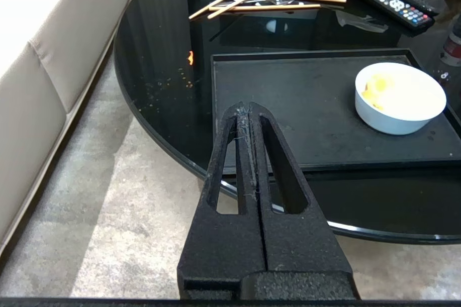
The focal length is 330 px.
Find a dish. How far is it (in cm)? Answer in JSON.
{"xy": [399, 98], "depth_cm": 51.2}
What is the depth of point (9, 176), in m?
0.710
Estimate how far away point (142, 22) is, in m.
0.709
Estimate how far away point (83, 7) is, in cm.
96.7
